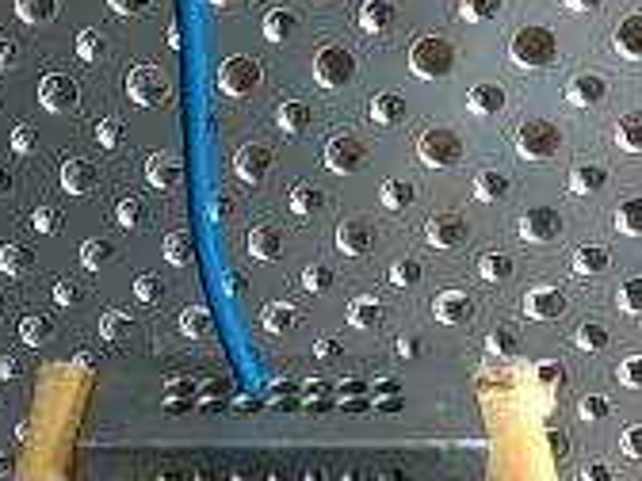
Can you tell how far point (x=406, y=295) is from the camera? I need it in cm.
26.6 cm
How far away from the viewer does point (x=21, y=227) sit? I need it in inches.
10.4 in
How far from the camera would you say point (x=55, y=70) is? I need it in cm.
24.5 cm
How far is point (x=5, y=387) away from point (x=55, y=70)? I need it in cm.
8.7 cm
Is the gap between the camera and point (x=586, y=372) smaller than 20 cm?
no
